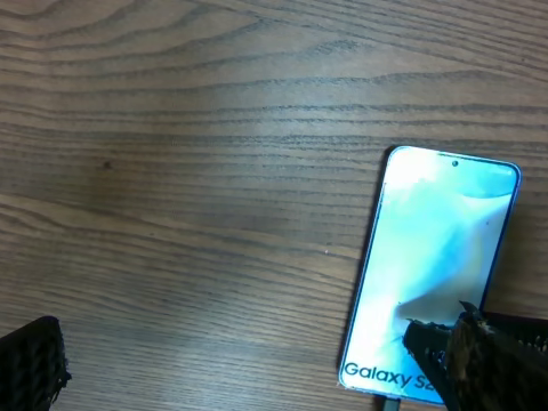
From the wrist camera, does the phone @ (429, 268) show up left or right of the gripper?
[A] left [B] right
B
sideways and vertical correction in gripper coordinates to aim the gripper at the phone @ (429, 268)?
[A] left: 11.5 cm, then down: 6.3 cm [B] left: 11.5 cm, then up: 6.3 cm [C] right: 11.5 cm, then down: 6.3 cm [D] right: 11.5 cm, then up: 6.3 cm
C
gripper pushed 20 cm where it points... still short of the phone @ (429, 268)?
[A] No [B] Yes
A
